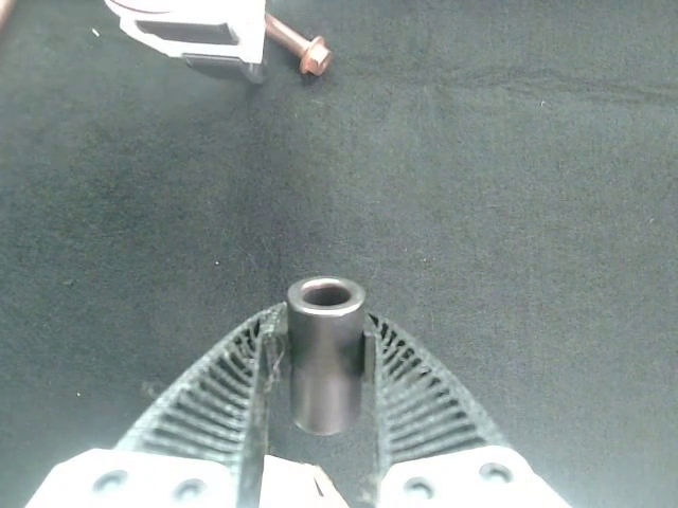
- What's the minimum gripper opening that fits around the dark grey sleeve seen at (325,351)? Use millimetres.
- 19 mm
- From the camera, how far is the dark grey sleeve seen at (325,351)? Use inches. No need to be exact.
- 5 in
